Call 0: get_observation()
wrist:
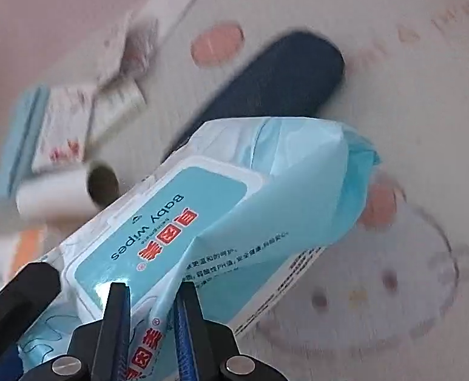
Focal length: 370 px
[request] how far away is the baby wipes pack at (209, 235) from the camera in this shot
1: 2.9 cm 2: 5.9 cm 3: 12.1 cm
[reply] 3: 12.1 cm
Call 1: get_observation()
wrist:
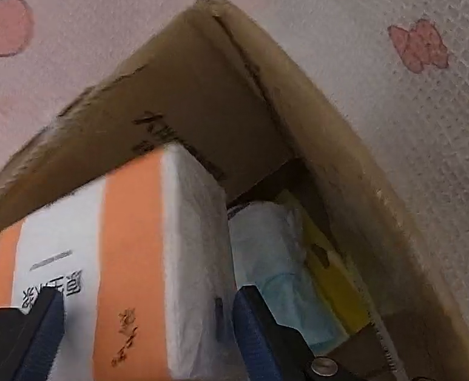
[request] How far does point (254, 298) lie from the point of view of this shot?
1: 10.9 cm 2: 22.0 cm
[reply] 1: 10.9 cm
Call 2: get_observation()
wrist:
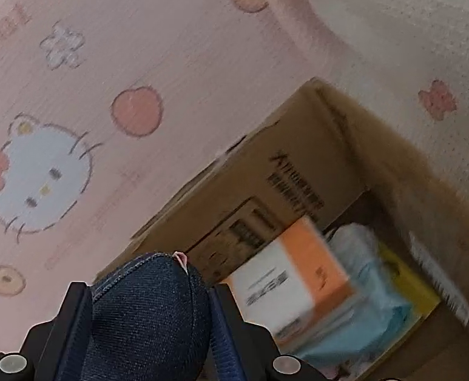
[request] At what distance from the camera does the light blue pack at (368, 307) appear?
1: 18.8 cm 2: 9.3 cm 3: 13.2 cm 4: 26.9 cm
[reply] 4: 26.9 cm
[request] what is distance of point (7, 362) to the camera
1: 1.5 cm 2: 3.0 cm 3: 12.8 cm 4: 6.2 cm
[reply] 4: 6.2 cm
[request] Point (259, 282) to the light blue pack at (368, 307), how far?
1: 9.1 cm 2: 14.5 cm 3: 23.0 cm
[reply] 1: 9.1 cm
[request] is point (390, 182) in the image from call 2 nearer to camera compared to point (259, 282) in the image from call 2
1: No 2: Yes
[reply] 2: Yes
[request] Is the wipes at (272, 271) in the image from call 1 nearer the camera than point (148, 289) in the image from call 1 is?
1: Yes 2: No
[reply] 2: No
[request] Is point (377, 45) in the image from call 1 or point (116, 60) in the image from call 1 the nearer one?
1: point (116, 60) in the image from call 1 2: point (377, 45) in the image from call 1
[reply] 2: point (377, 45) in the image from call 1
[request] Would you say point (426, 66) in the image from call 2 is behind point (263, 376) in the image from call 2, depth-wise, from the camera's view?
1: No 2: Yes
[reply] 2: Yes
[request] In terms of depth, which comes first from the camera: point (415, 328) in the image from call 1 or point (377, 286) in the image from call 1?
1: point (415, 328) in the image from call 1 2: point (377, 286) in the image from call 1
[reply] 1: point (415, 328) in the image from call 1
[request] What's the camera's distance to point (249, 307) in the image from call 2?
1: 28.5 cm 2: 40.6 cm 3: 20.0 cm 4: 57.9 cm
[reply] 1: 28.5 cm
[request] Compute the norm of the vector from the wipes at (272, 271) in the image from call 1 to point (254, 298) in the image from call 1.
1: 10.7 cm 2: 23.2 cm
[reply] 1: 10.7 cm
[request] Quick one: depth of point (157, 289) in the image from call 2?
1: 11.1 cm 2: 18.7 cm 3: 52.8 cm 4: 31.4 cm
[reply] 1: 11.1 cm
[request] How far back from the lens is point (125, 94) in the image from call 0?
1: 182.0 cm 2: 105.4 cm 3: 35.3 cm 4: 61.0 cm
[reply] 3: 35.3 cm
